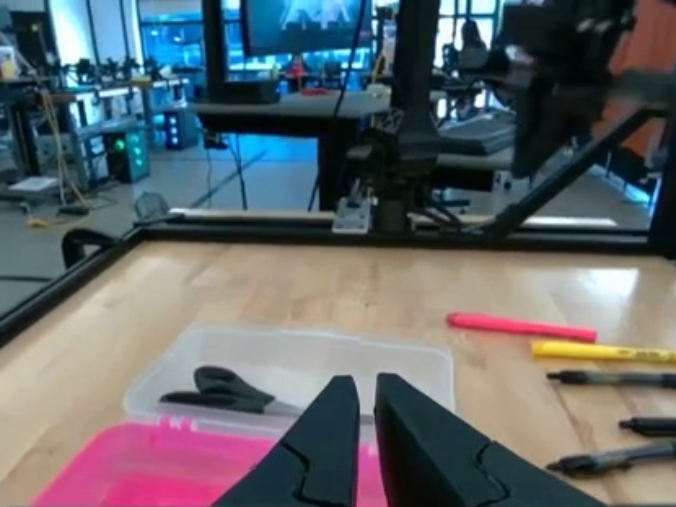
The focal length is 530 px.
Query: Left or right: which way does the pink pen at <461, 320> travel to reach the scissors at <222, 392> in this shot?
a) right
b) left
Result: b
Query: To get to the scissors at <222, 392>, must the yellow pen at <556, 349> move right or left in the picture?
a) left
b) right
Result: a
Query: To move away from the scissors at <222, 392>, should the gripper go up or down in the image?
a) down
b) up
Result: b
